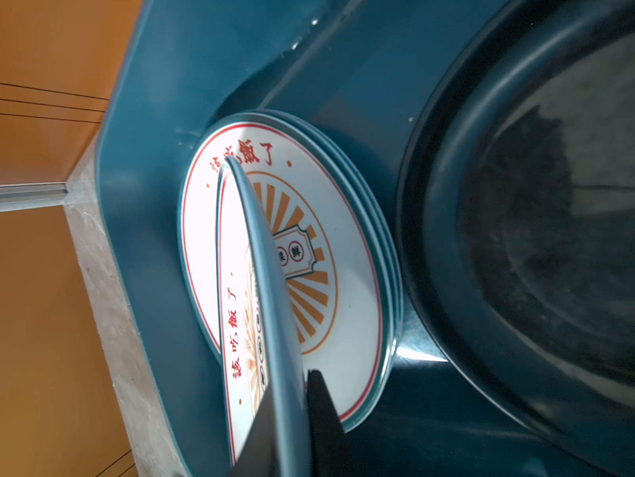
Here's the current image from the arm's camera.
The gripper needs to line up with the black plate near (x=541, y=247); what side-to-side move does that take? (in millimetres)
Maybe 85 millimetres to the right.

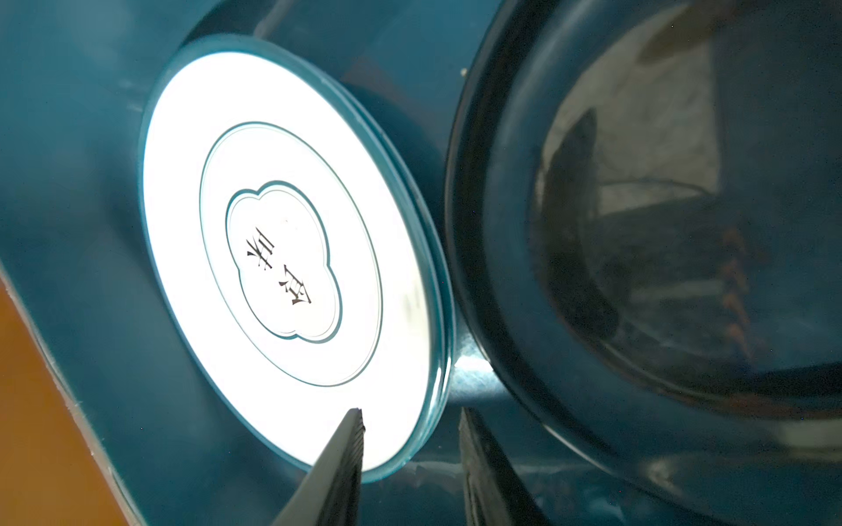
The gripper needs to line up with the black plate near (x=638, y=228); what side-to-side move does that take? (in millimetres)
Maybe 61 millimetres to the right.

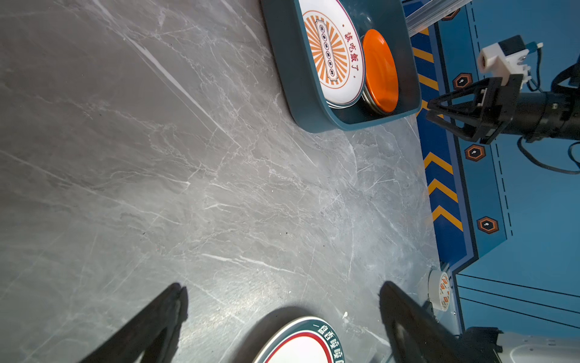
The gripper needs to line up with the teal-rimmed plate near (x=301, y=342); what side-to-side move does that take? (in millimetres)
Maybe 25 millimetres to the right.

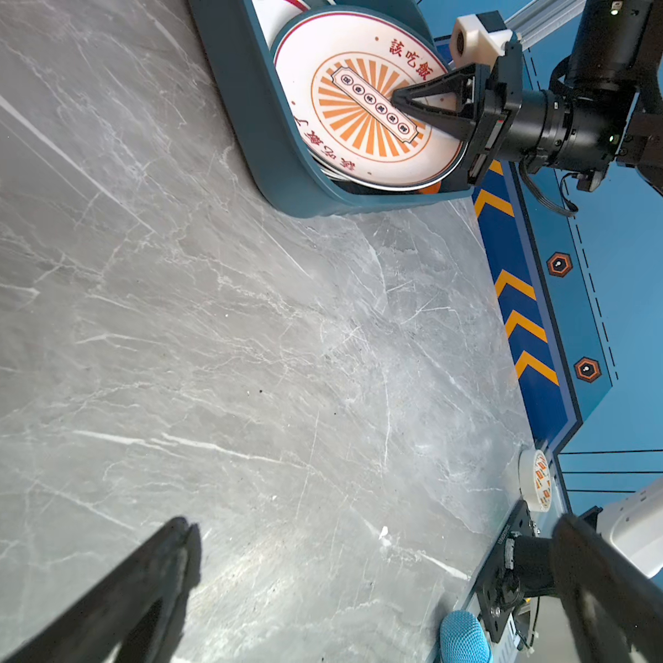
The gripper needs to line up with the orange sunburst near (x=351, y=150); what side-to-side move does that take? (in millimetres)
Maybe 16 millimetres to the left.

